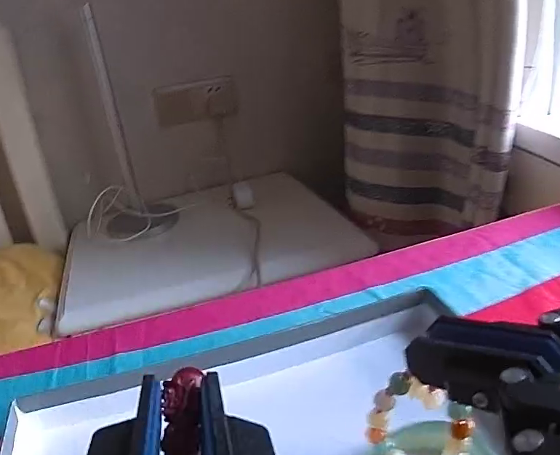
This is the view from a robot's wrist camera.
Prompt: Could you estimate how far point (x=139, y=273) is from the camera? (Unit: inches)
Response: Estimated at 27.7 in.

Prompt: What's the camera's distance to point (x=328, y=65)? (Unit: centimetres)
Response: Around 102.0 cm.

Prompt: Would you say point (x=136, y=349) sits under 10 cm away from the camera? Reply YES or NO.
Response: NO

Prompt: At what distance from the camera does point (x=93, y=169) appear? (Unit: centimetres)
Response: The camera is 91.0 cm from point (x=93, y=169).

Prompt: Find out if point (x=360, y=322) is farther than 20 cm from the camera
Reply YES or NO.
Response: YES

